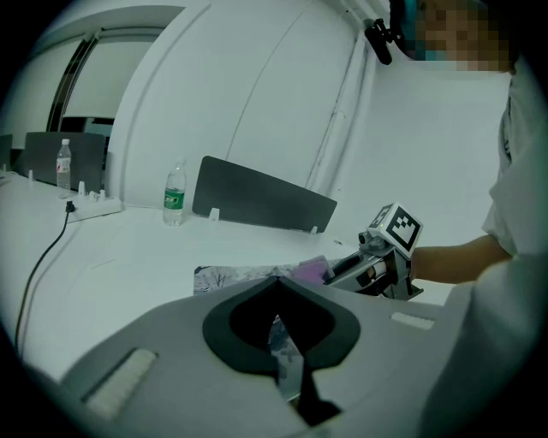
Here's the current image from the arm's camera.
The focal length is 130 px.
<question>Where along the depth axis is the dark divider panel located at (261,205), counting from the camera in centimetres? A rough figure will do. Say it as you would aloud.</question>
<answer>Sixty centimetres</answer>
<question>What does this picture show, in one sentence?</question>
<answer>It shows a white table with bottles and dark dividers, seen from a gripper-mounted camera, with a person and a second gripper-like device on the right.</answer>
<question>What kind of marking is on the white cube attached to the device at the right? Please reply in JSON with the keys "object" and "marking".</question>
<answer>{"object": "white cube", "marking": "black-and-white square marker pattern"}</answer>
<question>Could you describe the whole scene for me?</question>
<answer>A wide-angle view looks across a white table with two plastic bottles, dark divider panels and a black cable plugged into a white power strip. On the right, a person in a light top has an arm reaching toward a handheld device with a marker cube on it, near something purple. Part of a grey gripper with dark jaws fills the foreground.</answer>
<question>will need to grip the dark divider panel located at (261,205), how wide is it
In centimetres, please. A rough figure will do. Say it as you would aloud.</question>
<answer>Twenty-four centimetres</answer>
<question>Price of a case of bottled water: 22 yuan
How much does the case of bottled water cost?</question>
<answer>The case of bottled water costs 22 yuan.</answer>
